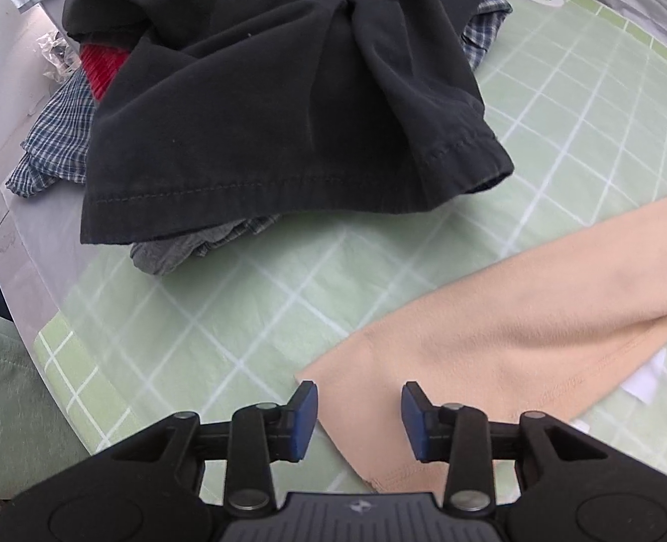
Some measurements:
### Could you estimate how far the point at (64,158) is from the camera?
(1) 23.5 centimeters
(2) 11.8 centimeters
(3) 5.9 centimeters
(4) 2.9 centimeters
(1)

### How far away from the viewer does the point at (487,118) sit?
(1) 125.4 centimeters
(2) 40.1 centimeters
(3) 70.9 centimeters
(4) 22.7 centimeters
(4)

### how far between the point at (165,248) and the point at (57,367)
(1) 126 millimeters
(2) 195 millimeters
(1)

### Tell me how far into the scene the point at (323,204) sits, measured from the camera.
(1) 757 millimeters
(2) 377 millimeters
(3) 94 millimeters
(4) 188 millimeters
(4)

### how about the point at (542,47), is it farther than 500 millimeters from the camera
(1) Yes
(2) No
(2)

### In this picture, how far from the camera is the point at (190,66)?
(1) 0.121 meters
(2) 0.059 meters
(1)

